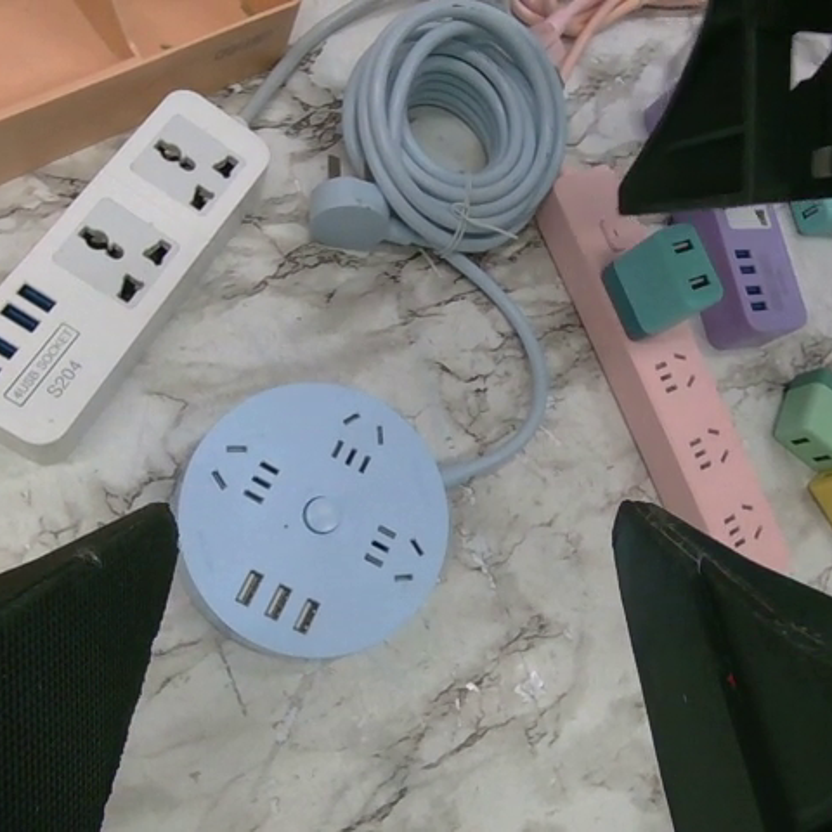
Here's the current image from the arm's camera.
If you counted objects on each side of the photo's vertical midline, which side's count, right or left, would include the white power strip?
left
If the photo were rotated 90 degrees clockwise, would the plug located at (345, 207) appear above or below the white power strip?
below
